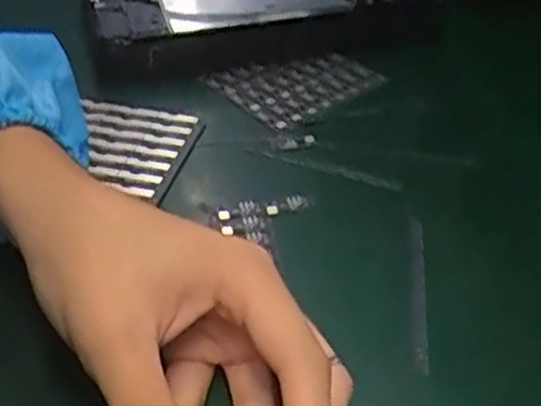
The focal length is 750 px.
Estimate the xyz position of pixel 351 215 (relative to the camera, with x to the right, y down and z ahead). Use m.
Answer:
(0.045, 0.007, 0.412)

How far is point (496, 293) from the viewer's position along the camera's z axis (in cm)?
58.2

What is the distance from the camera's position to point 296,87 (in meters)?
0.512

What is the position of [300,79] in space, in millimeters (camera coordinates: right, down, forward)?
(21, -87, 530)

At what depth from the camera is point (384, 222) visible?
0.397 m

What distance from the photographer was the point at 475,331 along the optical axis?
2.088 feet

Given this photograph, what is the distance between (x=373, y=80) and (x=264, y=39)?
14.5 centimetres

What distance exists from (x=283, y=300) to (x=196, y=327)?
0.048 meters

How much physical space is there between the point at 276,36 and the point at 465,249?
23.9cm

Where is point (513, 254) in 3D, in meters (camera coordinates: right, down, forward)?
(0.172, 0.037, 0.529)

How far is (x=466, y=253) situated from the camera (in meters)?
0.580

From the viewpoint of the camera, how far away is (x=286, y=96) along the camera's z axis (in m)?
0.497

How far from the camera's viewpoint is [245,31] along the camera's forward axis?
65.4 centimetres

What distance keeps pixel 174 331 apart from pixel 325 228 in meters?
0.156

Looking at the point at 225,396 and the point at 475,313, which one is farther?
the point at 475,313

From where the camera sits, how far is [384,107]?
1.634 feet

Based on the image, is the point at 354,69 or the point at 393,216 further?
the point at 354,69

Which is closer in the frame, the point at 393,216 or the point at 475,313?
the point at 393,216

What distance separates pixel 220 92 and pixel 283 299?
0.887ft

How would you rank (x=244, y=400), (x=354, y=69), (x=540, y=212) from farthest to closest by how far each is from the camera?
(x=354, y=69) → (x=540, y=212) → (x=244, y=400)

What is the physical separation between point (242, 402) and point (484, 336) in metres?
0.383

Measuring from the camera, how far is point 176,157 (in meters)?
0.436

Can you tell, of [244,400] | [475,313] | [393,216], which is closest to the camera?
[244,400]
